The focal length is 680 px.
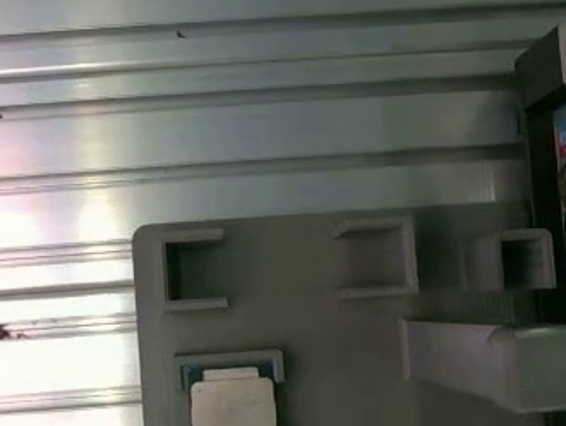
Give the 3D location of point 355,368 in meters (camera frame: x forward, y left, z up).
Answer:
(0.364, -0.039, -0.084)

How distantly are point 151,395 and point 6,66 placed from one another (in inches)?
7.74

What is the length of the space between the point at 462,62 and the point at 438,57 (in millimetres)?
14

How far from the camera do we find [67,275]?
1.173 feet

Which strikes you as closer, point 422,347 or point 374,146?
point 422,347

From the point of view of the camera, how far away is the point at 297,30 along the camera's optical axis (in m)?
0.390

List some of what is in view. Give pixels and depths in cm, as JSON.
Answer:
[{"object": "slatted metal desk", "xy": [234, 83], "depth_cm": 38.2}, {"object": "grey plastic tray", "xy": [354, 375], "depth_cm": 36.3}]

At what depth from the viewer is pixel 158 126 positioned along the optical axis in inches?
14.69

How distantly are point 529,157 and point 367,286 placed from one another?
111mm

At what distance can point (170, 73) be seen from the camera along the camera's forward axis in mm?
378

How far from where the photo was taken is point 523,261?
35.8 cm

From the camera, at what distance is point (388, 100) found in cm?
39.1

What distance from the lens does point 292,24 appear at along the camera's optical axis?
39.1 cm

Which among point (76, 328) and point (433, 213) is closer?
point (76, 328)

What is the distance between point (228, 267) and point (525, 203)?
0.167 m

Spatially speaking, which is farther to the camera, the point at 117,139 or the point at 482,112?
the point at 482,112

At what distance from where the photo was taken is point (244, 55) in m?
0.385

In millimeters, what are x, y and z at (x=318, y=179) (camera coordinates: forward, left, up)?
(380, -19, 18)
